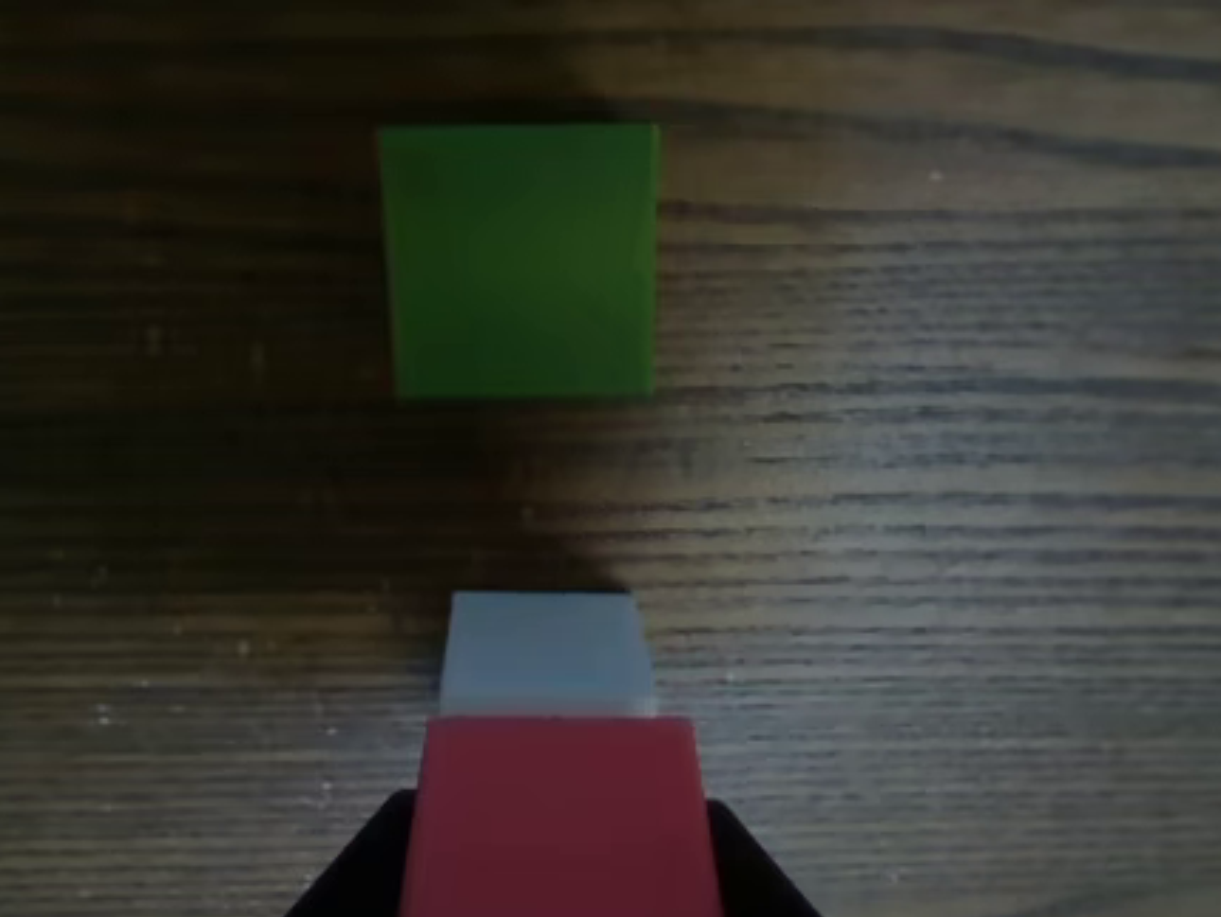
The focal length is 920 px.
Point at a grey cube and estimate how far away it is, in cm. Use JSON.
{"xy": [549, 654], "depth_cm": 11.5}
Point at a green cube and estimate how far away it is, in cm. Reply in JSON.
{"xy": [521, 256], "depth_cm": 8.8}
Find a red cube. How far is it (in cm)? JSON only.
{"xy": [563, 870], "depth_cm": 7.8}
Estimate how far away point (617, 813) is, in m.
0.083
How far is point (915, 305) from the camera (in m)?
0.119
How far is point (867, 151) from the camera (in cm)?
11.1
